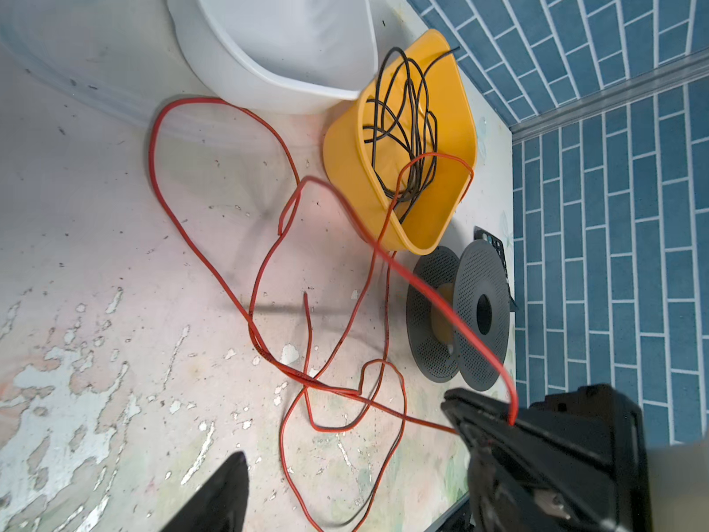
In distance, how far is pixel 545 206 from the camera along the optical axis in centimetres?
75.6

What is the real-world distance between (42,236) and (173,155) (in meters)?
0.09

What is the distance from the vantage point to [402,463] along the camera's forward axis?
372mm

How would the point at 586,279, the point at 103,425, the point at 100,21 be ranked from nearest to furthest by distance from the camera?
the point at 103,425
the point at 100,21
the point at 586,279

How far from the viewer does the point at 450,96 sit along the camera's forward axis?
424mm

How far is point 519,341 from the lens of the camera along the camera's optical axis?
0.76m

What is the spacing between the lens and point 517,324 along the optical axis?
30.13 inches

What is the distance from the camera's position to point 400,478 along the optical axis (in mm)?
367

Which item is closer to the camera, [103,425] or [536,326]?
[103,425]

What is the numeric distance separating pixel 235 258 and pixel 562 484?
0.808 feet

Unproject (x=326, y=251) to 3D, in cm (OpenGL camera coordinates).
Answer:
(-2.9, 1.3, -31.2)

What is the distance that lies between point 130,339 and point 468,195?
1.779 feet

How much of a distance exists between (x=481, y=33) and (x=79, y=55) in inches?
23.30

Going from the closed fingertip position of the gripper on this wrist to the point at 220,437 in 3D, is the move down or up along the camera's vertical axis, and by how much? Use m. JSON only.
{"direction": "down", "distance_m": 0.066}

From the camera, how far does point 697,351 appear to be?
541 millimetres

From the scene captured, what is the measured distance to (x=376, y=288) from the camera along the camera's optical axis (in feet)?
1.19

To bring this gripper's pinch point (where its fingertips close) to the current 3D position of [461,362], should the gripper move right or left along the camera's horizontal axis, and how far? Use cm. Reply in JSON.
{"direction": "right", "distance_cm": 13.2}

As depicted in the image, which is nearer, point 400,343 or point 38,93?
point 38,93

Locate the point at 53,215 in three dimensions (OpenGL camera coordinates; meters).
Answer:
(-0.172, 0.027, -0.174)

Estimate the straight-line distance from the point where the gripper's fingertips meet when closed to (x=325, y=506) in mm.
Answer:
257

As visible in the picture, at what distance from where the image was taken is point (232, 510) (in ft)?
0.24

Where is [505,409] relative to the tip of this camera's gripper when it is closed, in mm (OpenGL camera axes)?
(80, -13, -62)

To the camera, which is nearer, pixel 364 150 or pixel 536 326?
pixel 364 150

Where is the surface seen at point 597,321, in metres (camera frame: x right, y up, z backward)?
(0.540, -0.116, -0.649)

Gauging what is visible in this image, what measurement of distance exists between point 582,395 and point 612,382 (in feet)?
2.06

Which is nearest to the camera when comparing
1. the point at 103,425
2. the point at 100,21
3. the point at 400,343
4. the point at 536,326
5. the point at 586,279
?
the point at 103,425

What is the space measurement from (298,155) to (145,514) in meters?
0.29
